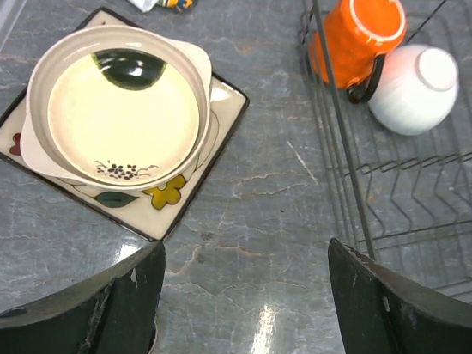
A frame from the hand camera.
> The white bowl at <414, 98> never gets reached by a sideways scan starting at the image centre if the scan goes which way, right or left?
Left
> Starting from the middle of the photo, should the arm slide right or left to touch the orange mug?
Right
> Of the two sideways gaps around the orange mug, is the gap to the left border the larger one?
Yes
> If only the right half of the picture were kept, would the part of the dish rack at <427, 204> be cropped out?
No
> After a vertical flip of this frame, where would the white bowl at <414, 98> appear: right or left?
Right
